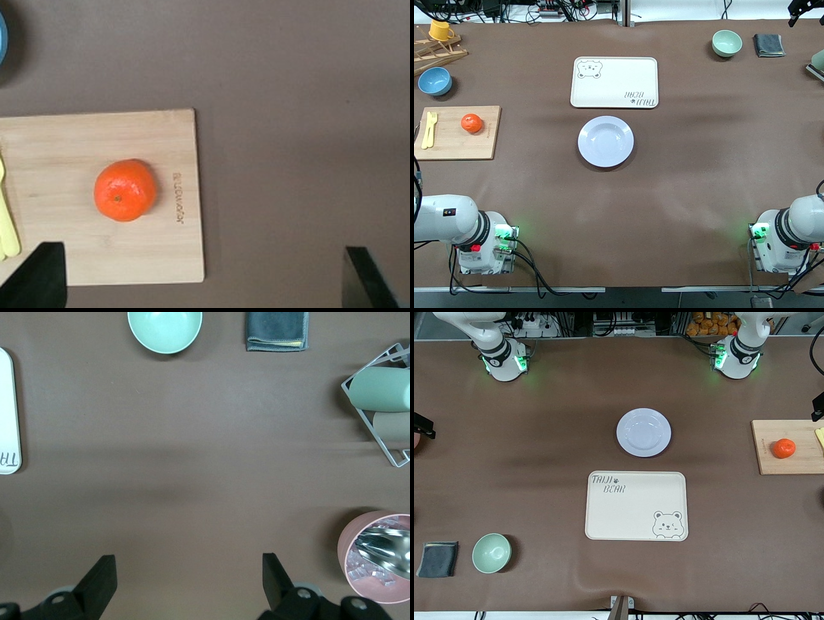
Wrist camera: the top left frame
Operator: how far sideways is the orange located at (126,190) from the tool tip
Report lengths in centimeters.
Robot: left by 12.2 centimetres
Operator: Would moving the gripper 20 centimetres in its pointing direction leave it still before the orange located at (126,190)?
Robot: yes
